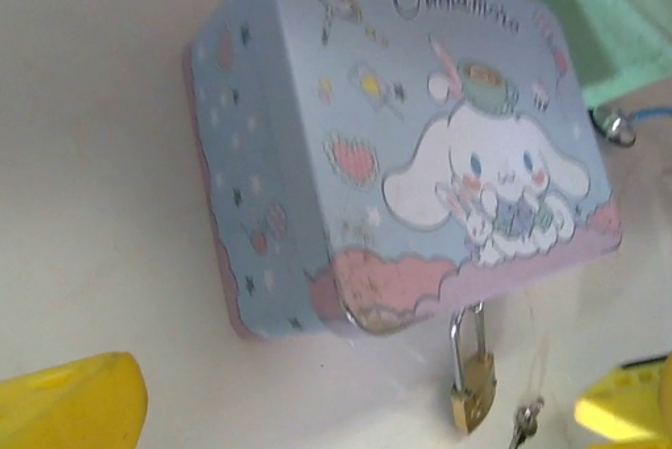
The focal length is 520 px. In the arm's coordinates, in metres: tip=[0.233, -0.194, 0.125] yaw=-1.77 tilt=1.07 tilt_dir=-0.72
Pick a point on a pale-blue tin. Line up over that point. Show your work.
Pale-blue tin: at (405, 133)
Where the gripper would land: (174, 392)
Offset right in the picture ≈ 0.034 m
Offset up in the picture ≈ 0.077 m
Picture right, in the arm's axes = (cos(yaw), sin(yaw)) = (cos(-1.77), sin(-1.77)) = (-0.198, -0.980)
Picture up, in the arm's axes = (-sin(yaw), cos(yaw)) = (0.980, -0.198)
Move = offset right × picture right + offset up × picture up = 0.034 × (-0.198, -0.980) + 0.077 × (0.980, -0.198) = (0.069, -0.049) m
Target = tip + move = (0.233, -0.194) + (0.069, -0.049) = (0.302, -0.243) m
Distance to move = √(0.069² + (-0.049)²) = 0.085 m
Lined up before the move (within 0.02 m)? 0.085 ≥ 0.02, so no
